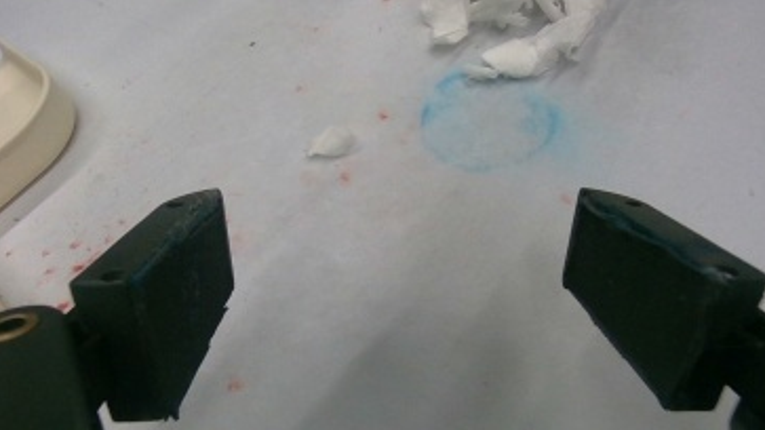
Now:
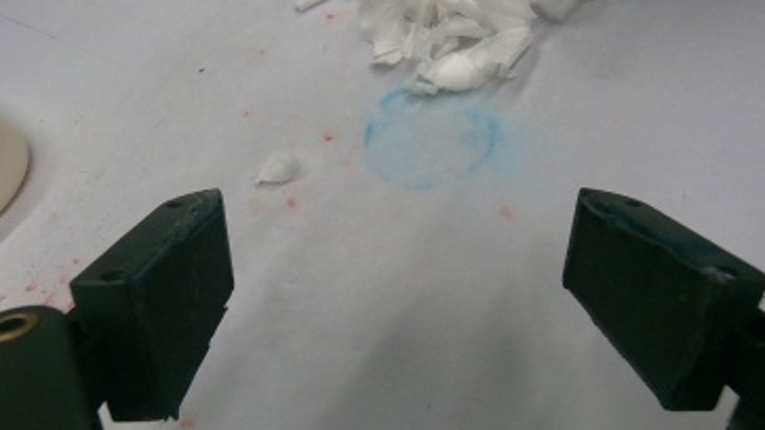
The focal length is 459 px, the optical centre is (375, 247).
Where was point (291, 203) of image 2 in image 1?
[345, 177]
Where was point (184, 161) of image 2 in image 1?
[234, 130]
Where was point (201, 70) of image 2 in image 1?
[252, 43]
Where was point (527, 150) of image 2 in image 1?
[589, 140]
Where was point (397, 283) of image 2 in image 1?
[453, 261]
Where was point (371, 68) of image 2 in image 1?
[429, 50]
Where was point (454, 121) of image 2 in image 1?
[513, 107]
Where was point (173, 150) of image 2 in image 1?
[223, 119]
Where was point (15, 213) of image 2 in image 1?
[61, 172]
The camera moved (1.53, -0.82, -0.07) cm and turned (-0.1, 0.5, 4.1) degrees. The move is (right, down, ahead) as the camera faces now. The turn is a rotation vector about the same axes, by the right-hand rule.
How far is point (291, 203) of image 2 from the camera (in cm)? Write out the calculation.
Match in image 1: (345, 177)
Lens distortion: small
Without the rotation = (345, 177) rotated by (0.1, -0.5, -4.1) degrees = (336, 179)
Shift in x = 336 − 291 = 45 px
Pixels from centre = 336 − 375 = -39 px
Depth = (focal length × move right − pixels from centre × move ahead) / shift = (459 × 1.53 − (-39) × (-0.07)) / 45 = (702.27 − 2.73) / 45 = 699.54 / 45 = 15.5 cm
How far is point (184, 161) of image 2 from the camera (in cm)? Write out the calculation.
Match in image 1: (234, 130)
Lens distortion: small
Without the rotation = (234, 130) rotated by (0.1, -0.5, -4.1) degrees = (221, 139)
Shift in x = 221 − 184 = 37 px
Pixels from centre = 221 − 375 = -154 px
Depth = (focal length × move right − pixels from centre × move ahead) / shift = (459 × 1.53 − (-154) × (-0.07)) / 37 = (702.27 − 10.78) / 37 = 691.49 / 37 = 18.7 cm
